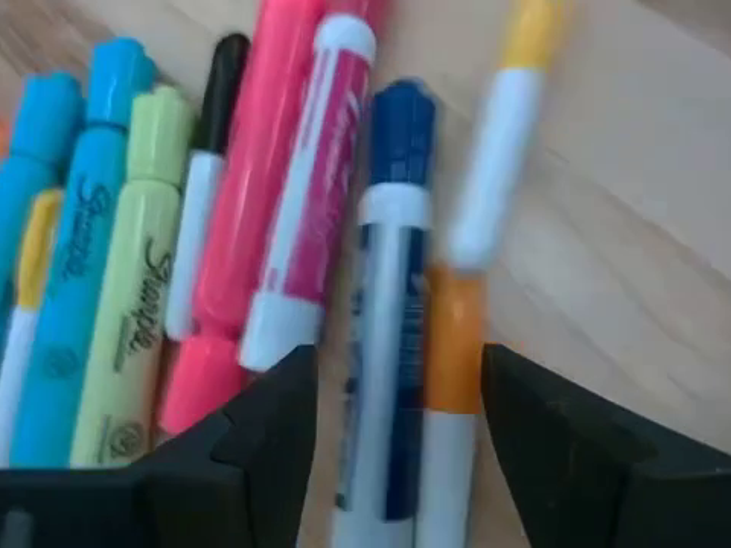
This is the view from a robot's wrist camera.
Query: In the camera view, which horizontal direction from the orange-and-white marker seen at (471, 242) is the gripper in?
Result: left
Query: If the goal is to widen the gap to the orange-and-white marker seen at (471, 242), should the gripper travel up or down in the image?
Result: down
